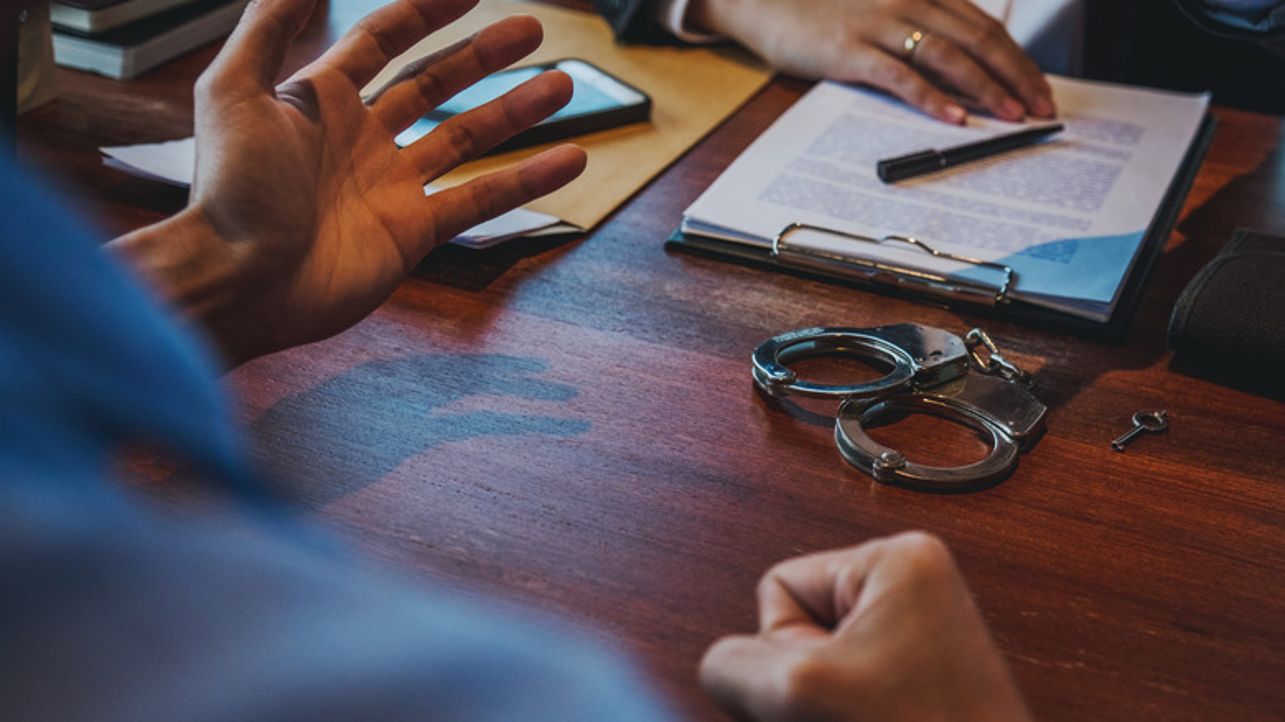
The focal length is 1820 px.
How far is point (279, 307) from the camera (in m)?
0.762
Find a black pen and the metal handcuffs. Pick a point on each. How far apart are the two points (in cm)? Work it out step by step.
Black pen: pixel (957, 154), depth ≈ 98.5 cm
Metal handcuffs: pixel (915, 389), depth ≈ 79.2 cm
Difference across the image ≈ 13.5 cm
Depth difference = 98.5 − 79.2 = 19.3 cm
Straight-line distance = √(difference across the image² + depth difference²) = √(13.5² + 19.3²) = 23.6 cm
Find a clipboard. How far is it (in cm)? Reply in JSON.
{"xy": [953, 287], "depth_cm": 86.4}
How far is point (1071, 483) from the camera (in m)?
0.756
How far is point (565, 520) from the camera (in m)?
0.722
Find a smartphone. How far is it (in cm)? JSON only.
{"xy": [559, 126], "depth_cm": 99.3}
